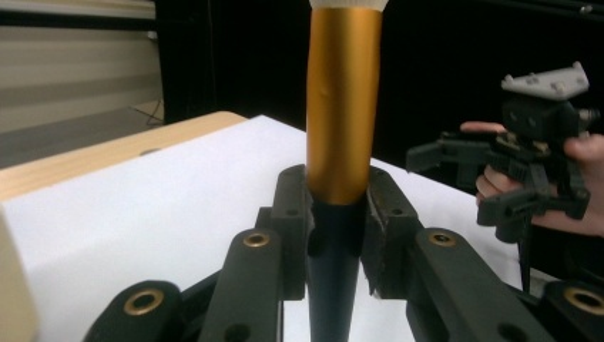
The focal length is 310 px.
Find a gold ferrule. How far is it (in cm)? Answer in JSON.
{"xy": [342, 80], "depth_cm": 7.7}
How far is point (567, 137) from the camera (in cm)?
25.9
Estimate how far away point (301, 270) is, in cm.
7.7
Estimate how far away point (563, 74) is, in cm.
25.7
